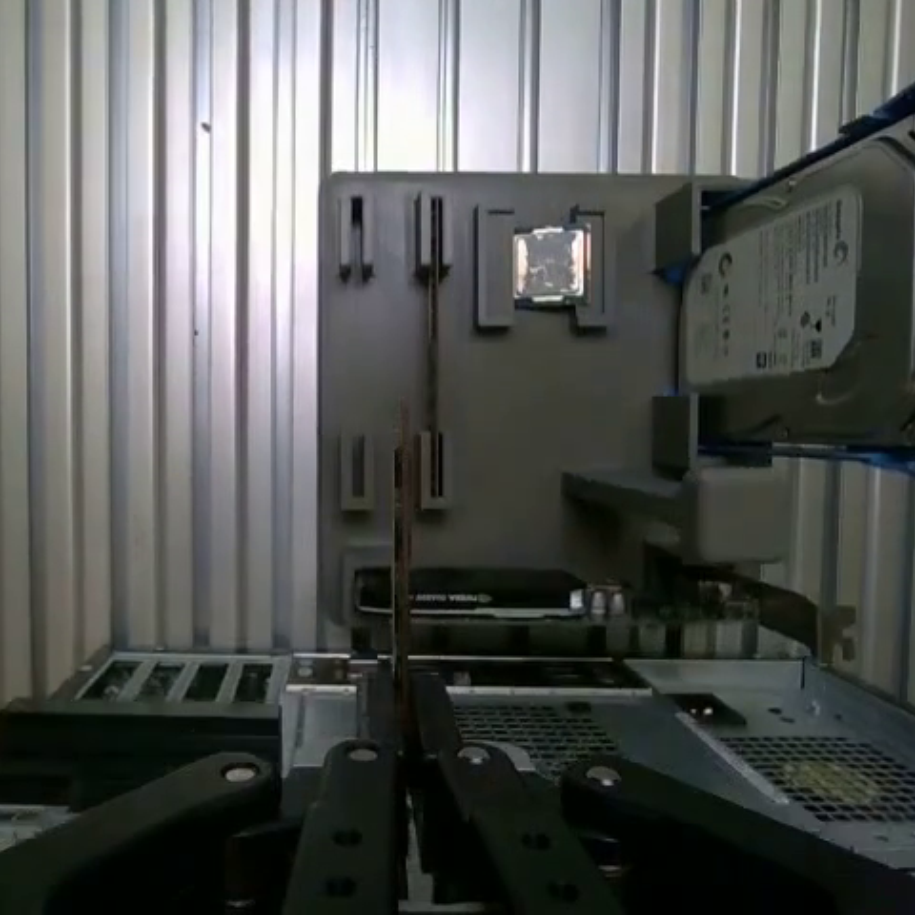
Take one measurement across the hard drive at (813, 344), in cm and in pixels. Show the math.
Actual size ≈ 9.7 cm
Edge pixels: (806, 169), (818, 443)
Size in pixels = √((818 - 806)² + (443 - 169)²) = 274 px
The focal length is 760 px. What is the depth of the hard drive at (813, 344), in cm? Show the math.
Depth = focal length × actual size / size in pixels = 760 × 9.7 / 274 = 26.9 cm
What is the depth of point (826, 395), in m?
0.257
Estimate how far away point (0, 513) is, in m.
0.363
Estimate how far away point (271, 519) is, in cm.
36.7
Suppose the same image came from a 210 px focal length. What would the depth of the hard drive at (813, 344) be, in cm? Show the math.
Depth = focal length × actual size / size in pixels = 210 × 9.7 / 274 = 7.4 cm
